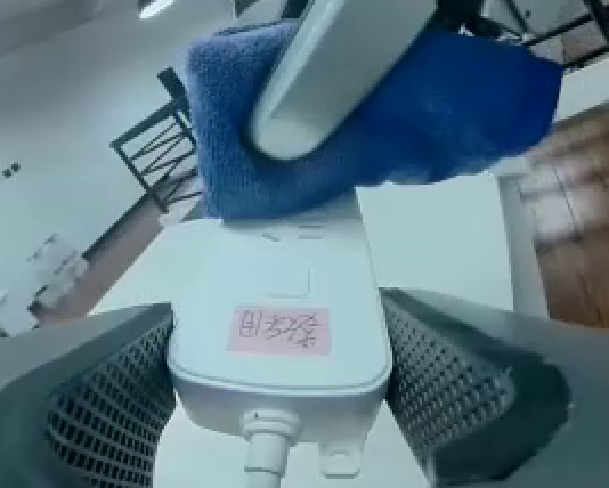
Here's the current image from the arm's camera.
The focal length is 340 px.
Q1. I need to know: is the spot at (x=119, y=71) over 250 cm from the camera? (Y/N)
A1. Y.

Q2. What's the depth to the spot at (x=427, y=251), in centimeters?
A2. 39.6

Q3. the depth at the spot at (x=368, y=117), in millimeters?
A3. 116

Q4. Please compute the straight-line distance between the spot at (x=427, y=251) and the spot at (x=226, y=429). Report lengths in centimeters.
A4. 33.1

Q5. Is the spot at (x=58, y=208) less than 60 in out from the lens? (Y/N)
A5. N.

